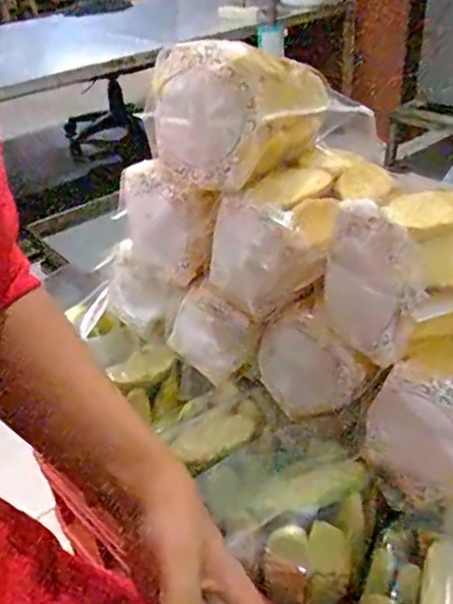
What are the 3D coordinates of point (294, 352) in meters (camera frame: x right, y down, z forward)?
(0.060, 0.044, 0.525)

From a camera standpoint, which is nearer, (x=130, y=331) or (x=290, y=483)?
(x=290, y=483)

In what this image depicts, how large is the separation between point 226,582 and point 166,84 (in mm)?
356

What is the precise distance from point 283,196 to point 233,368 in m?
0.193

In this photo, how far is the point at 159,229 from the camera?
563 mm

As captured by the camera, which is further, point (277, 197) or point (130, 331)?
point (130, 331)

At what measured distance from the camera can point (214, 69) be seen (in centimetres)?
43.6

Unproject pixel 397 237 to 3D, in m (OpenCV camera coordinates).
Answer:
(0.115, -0.044, 0.397)

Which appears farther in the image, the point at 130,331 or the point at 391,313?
the point at 130,331

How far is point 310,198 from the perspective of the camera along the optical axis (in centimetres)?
48.0

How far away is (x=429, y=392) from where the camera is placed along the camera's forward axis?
0.433 m

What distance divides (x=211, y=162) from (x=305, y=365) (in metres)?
0.196

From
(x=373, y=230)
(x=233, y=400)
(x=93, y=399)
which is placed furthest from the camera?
(x=233, y=400)

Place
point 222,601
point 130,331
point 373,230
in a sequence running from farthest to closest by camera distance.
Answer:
point 130,331
point 373,230
point 222,601

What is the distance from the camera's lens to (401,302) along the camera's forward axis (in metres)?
0.413

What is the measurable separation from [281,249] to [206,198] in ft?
0.271

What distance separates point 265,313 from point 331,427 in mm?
113

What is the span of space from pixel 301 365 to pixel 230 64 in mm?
263

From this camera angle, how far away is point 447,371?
1.461 feet

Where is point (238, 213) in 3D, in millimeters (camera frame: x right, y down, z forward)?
(10, -75, 485)

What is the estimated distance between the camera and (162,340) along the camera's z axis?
25.59 inches

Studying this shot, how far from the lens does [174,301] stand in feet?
1.974

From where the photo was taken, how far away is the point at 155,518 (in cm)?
30.9
